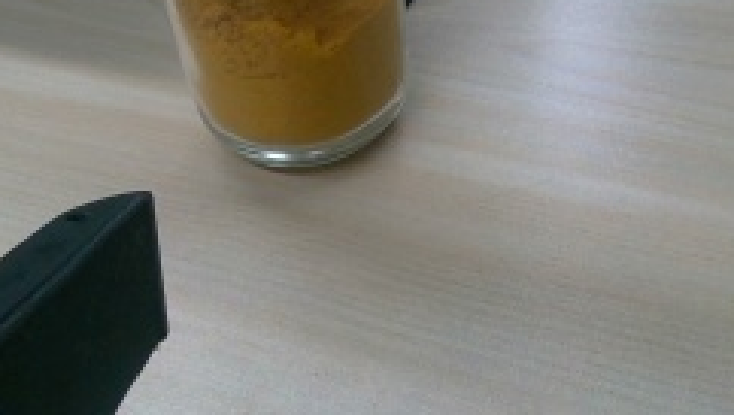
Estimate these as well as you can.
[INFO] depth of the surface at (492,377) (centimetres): 18
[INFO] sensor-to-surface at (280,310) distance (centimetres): 20
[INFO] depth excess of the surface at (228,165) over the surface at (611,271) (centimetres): 5
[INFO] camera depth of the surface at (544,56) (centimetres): 27
